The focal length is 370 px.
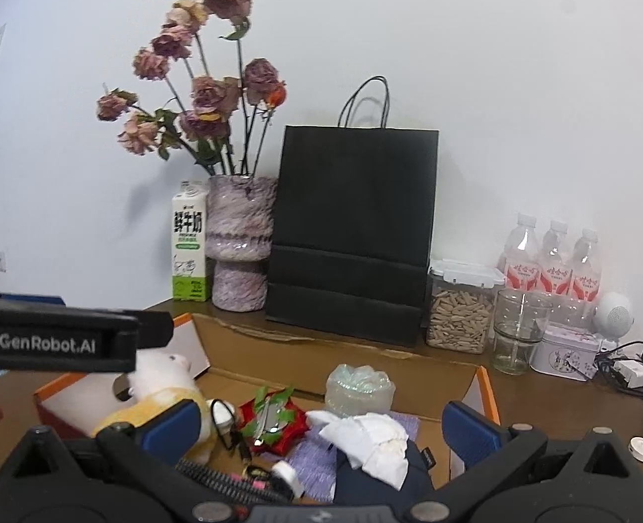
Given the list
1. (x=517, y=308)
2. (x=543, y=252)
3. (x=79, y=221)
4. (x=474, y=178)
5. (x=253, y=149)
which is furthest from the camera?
(x=79, y=221)

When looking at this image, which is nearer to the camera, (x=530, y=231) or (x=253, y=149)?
(x=530, y=231)

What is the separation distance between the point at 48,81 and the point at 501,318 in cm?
149.6

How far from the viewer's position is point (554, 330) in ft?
1.590

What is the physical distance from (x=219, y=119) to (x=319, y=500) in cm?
51.1

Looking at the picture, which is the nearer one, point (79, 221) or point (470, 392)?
point (470, 392)

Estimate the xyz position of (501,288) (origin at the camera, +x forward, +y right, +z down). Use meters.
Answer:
(0.512, 0.271, 0.033)

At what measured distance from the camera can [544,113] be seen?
21.02 inches

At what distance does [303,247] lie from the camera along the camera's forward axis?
598 millimetres

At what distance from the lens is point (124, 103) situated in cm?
59.0

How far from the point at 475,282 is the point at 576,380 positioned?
8.96 inches

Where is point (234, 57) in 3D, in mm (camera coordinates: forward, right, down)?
(707, -186, -450)

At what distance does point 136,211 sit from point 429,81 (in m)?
0.727

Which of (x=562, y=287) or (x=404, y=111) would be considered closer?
(x=562, y=287)

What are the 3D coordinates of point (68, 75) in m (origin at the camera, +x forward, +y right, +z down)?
(0.888, -0.808, -0.644)

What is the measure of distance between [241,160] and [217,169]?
0.193ft

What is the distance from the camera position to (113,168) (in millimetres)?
861

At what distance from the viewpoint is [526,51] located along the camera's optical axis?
0.522m

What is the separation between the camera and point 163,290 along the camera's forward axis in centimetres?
85.3

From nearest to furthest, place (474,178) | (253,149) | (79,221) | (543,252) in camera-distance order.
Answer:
(543,252) → (474,178) → (253,149) → (79,221)

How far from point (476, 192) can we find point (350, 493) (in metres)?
0.549

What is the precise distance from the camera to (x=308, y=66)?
0.660 m

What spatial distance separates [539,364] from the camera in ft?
1.558
